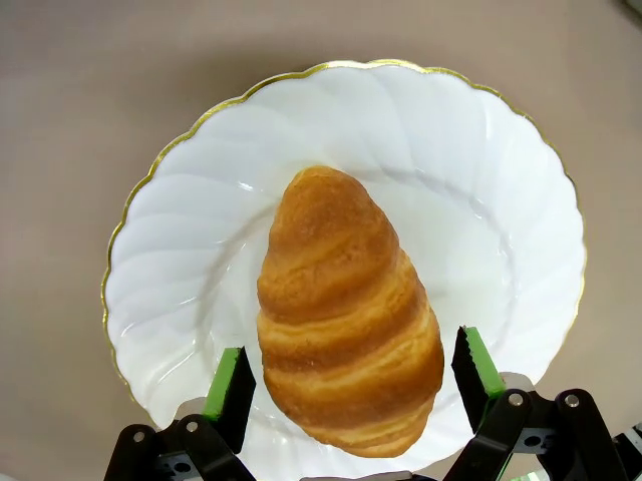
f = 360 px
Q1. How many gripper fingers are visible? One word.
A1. Two

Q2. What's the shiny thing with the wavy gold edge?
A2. It's a plate.

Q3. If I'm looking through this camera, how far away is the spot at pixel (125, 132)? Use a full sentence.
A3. From the viewpoint of this photo, the spot at pixel (125, 132) is 11.4 centimetres away.

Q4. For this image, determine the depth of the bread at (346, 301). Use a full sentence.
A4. The camera is separated from the bread at (346, 301) by 10.9 centimetres.

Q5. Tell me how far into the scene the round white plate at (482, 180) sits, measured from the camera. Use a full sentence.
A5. The distance from the camera to the round white plate at (482, 180) is 12.7 centimetres.

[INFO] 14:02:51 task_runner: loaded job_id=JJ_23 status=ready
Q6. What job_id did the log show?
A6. The job_id is JJ_23.

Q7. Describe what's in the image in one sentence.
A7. A golden-brown croissant-like roll sits on a white plate with a gold scalloped rim, with two black and green gripper fingers reaching in from the bottom.

